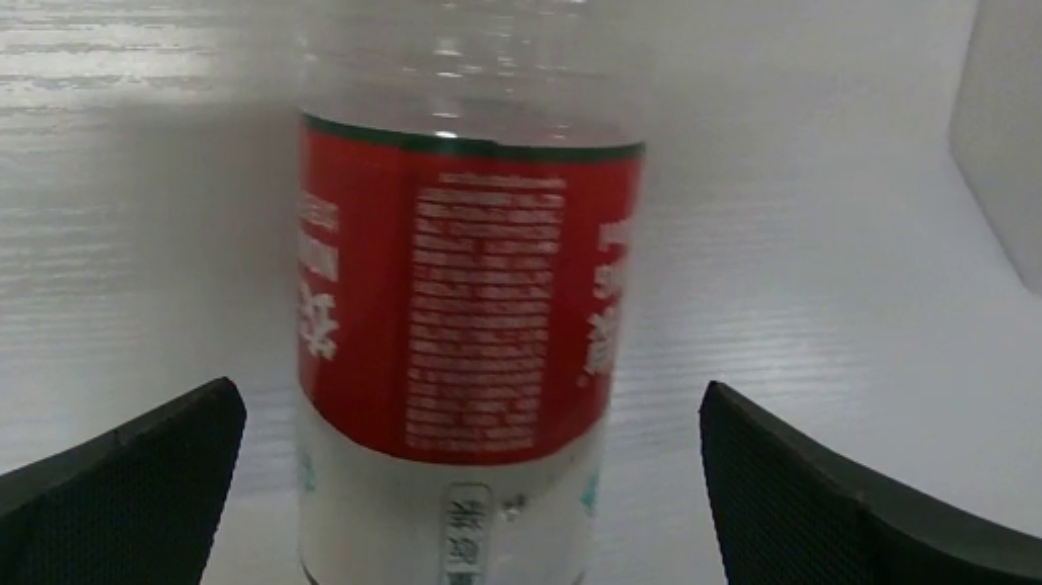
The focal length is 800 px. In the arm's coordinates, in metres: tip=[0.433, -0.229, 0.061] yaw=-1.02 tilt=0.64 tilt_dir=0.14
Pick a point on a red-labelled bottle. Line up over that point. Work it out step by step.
Red-labelled bottle: pixel (468, 320)
Going straight down, the gripper lands at: (465, 395)
Gap right in the image ≈ -0.005 m
Gap up in the image ≈ 0.022 m
Image right, in the arm's axes = (cos(yaw), sin(yaw)) = (cos(-1.02), sin(-1.02)) = (0.523, -0.852)
Image up, in the arm's axes = (-sin(yaw), cos(yaw)) = (0.852, 0.523)
Move = gap right × image right + gap up × image up = -0.005 × (0.523, -0.852) + 0.022 × (0.852, 0.523) = (0.016, 0.016) m
Target = tip + move = (0.433, -0.229) + (0.016, 0.016) = (0.449, -0.213) m
Distance to move = √(0.016² + 0.016²) = 0.023 m
Already lined up (within 0.02 m)? 0.023 ≥ 0.02, so no
